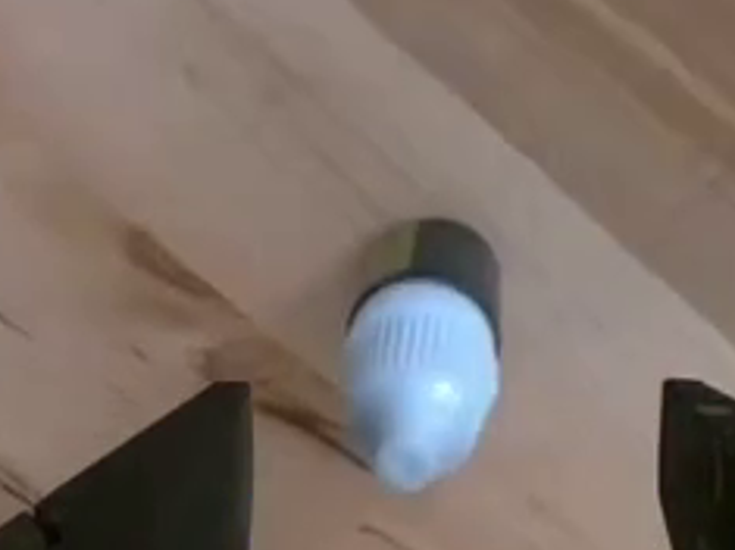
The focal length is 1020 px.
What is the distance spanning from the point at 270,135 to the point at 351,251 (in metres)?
0.02

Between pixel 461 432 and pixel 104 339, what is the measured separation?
6.8 cm

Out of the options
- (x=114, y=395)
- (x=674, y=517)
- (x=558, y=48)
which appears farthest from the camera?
(x=114, y=395)

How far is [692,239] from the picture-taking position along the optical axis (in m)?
0.13

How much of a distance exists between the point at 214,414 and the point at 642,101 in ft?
0.23

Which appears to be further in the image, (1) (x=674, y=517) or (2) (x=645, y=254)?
(2) (x=645, y=254)

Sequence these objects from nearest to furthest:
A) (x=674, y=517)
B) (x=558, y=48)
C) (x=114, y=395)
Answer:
(x=674, y=517), (x=558, y=48), (x=114, y=395)

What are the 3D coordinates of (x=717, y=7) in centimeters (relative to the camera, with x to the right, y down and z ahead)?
(4.3, -3.3, 12.3)

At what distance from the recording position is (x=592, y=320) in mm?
140

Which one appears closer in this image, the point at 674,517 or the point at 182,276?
the point at 674,517

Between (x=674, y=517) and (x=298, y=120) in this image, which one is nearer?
(x=674, y=517)

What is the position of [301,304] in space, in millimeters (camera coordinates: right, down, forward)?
(-9, 4, 145)

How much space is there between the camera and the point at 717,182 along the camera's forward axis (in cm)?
13.1

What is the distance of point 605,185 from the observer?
0.13 metres

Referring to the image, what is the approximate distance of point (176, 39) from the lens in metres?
0.13

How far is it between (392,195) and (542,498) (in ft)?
0.17

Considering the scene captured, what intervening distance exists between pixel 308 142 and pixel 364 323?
0.03 meters

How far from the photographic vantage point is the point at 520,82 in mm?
129

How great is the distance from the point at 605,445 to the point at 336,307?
0.143ft

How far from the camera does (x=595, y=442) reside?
147 mm

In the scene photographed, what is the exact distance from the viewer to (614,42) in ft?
0.41

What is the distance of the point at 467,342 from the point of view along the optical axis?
0.11m

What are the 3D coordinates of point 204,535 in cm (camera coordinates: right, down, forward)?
(-1.3, 2.2, 8.4)
